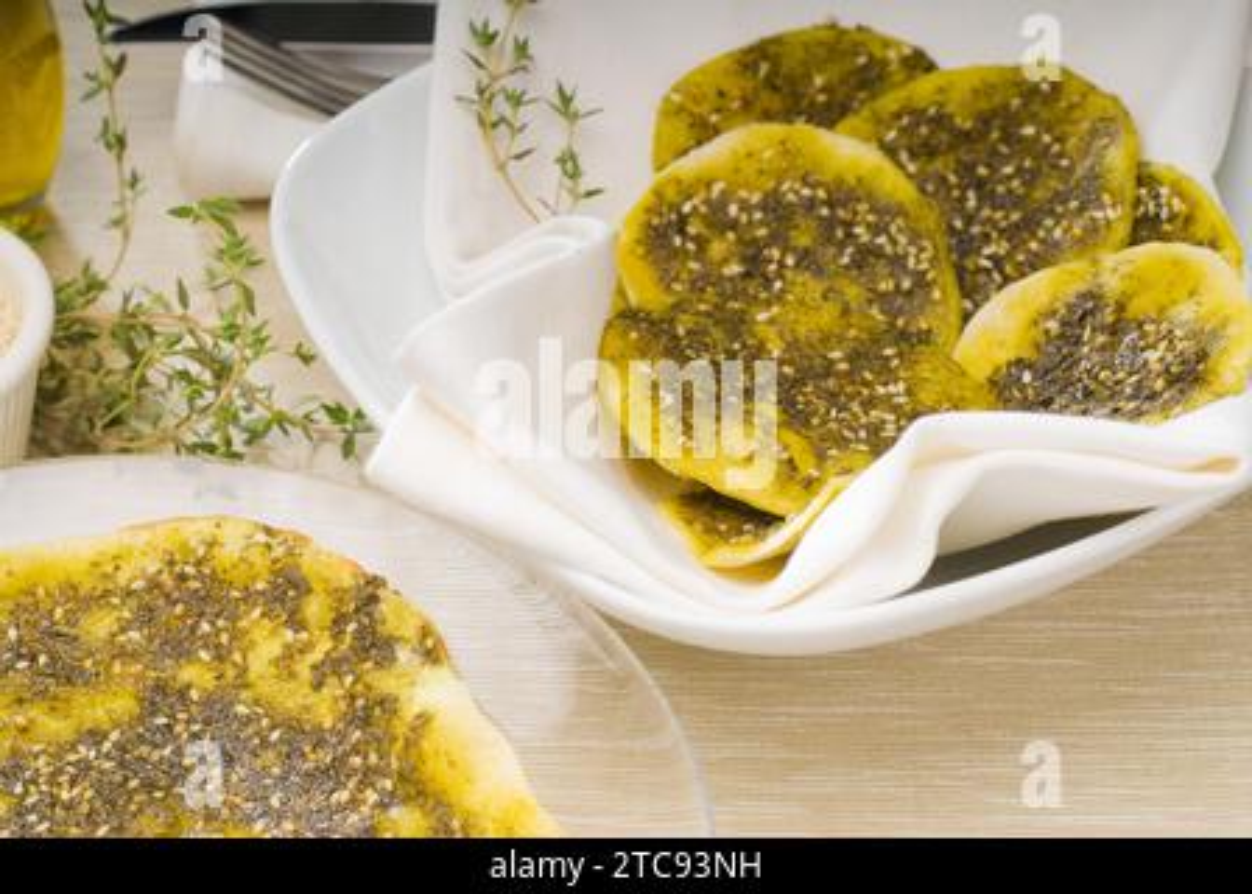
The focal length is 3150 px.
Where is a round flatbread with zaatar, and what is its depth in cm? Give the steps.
Position in the image: (792, 233)
Endpoints: (630, 213), (948, 258)
Apparent size = √((948 - 630)² + (258 - 213)²) = 321 px
True size ≈ 9.9 cm
Depth = focal length · true size / apparent size = 3150 · 9.9 / 321 = 97.1 cm
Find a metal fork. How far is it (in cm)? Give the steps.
Position in the image: (292, 71)
Endpoints: (205, 43), (364, 96)
Apparent size = √((364 - 205)² + (96 - 43)²) = 168 px
True size ≈ 5.9 cm
Depth = focal length · true size / apparent size = 3150 · 5.9 / 168 = 110.6 cm
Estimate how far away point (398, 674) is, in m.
0.874
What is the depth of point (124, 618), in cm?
88.6
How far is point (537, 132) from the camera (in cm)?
102.4
